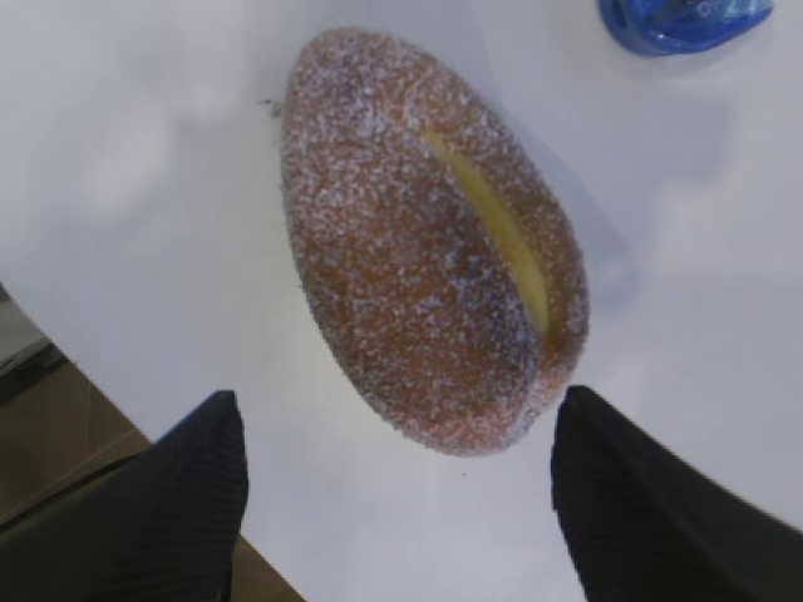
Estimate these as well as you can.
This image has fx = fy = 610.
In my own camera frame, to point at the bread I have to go up.
